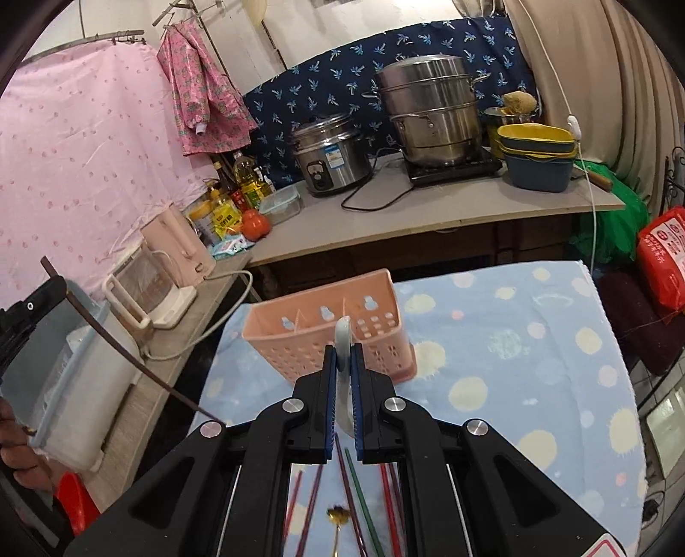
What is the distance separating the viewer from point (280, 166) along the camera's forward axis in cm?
115.3

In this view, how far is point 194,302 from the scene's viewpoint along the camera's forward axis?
2.039 ft

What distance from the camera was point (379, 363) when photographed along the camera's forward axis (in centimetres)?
31.6

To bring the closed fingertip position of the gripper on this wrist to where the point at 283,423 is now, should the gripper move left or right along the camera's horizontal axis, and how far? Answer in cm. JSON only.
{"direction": "left", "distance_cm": 1.8}

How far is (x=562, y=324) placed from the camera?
0.289 metres

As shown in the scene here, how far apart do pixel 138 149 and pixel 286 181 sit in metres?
0.736

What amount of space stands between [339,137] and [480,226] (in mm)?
509

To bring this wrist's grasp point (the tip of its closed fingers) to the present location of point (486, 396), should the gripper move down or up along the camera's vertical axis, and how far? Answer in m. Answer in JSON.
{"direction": "down", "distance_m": 0.097}

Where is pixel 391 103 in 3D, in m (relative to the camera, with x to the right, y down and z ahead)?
(0.129, -0.510, 0.597)

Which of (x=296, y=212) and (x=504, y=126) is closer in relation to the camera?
(x=504, y=126)

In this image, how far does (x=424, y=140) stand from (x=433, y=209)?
0.692 ft

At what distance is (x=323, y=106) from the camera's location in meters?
0.890

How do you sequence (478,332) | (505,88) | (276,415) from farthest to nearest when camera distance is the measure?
(505,88), (478,332), (276,415)

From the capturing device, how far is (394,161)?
3.148 feet

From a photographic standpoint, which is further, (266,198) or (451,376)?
(266,198)

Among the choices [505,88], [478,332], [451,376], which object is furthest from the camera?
[505,88]

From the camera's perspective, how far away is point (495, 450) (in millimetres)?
48

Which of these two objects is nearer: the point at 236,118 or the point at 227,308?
the point at 227,308

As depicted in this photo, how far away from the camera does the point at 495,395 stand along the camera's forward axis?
0.270 meters

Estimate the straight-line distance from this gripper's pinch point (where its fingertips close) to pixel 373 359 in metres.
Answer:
0.190

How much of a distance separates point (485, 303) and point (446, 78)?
56.0 centimetres

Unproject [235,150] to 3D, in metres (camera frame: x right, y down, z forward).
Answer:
(-0.518, -0.654, 1.062)

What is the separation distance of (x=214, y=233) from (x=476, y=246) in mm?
893

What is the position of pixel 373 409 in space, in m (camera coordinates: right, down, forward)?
(0.009, 0.036, 0.073)

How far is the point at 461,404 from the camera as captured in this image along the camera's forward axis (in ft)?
0.925

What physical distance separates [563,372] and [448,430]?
0.317 metres

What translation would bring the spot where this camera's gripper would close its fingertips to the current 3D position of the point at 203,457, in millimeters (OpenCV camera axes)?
(-35, 4, -82)
